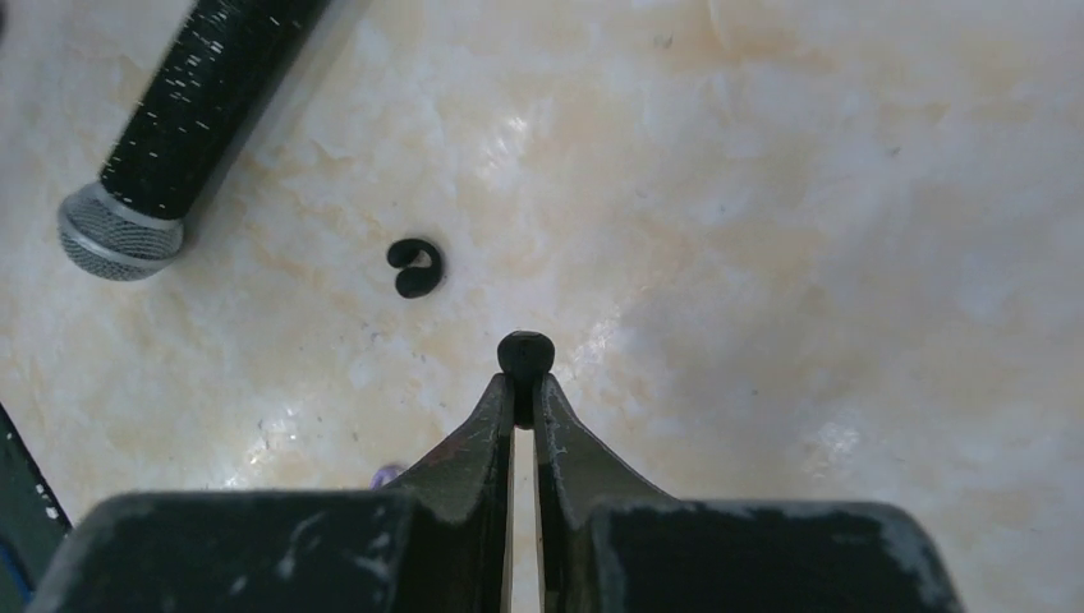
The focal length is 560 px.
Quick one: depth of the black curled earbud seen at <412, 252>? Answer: It's roughly 0.240 metres from the lens.
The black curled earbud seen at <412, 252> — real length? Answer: 0.025 metres.
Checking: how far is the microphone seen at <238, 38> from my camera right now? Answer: About 0.239 metres from the camera.
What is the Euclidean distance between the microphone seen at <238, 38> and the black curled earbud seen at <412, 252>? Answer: My estimate is 0.121 metres.
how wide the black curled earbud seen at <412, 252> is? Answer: Maybe 0.018 metres.
